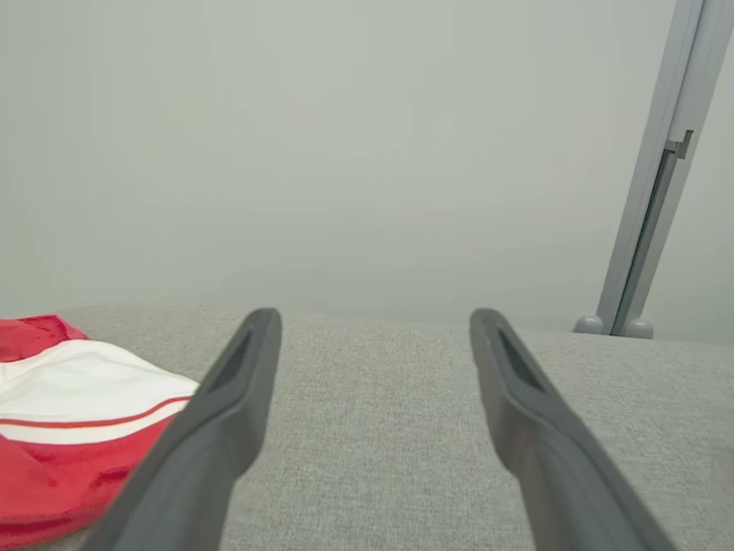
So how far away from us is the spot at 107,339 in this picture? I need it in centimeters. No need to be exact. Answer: roughly 39 centimetres
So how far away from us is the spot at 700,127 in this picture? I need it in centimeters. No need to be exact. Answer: roughly 58 centimetres
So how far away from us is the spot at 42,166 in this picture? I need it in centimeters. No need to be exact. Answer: roughly 71 centimetres
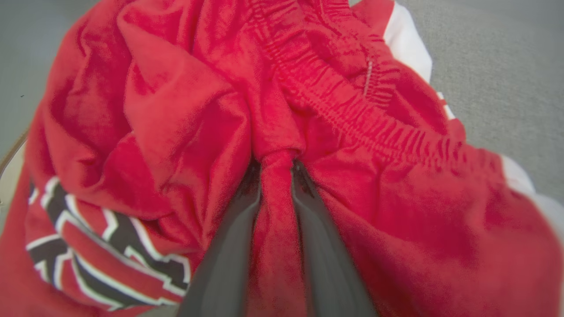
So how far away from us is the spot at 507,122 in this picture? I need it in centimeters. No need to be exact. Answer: roughly 12 centimetres
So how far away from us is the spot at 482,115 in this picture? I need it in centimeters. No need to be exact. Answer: roughly 13 centimetres
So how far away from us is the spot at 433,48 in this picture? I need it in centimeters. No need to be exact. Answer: roughly 15 centimetres
